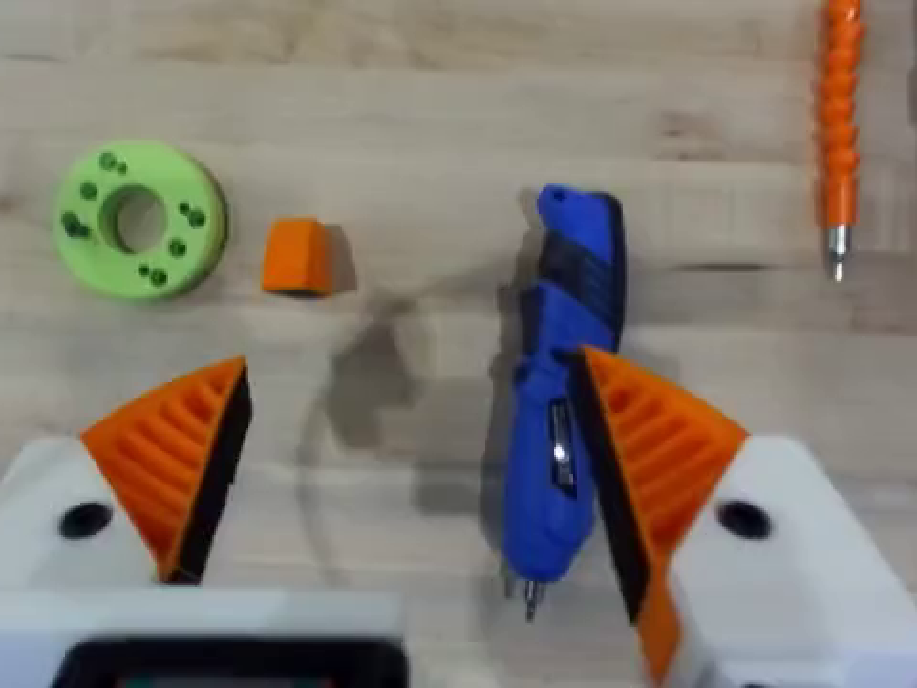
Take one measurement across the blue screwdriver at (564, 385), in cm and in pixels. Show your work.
True span ≈ 19.5 cm
Opposite edges: (548, 581), (581, 191)
Span in pixels = √((581 − 548)² + (581 − 191)²) = 391 px
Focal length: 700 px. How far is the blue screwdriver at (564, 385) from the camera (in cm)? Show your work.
Distance = focal length × true span / span in pixels = 700 × 19.5 / 391 = 34.9 cm
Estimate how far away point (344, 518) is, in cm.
39.2
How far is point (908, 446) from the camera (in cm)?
37.9
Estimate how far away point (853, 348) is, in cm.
37.9
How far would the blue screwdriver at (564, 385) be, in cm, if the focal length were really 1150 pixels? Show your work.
Distance = focal length × true span / span in pixels = 1150 × 19.5 / 391 = 57.4 cm
